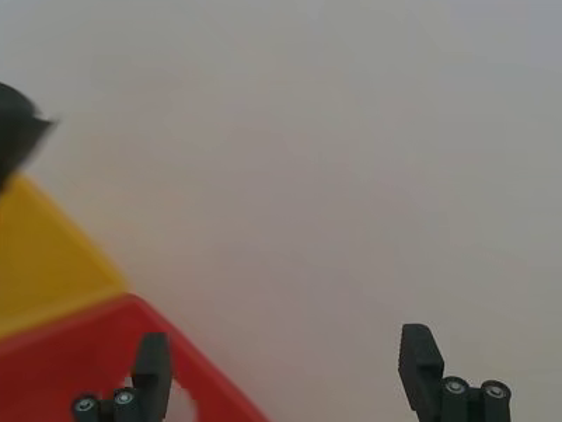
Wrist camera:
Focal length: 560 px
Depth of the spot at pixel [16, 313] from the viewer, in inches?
~16.9in

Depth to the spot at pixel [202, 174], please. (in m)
~0.490m

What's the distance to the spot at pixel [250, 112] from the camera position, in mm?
~469mm

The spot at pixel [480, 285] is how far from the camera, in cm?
~42.0cm

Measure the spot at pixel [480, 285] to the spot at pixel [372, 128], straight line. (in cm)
~14.5cm

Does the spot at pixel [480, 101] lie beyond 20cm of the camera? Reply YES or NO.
YES

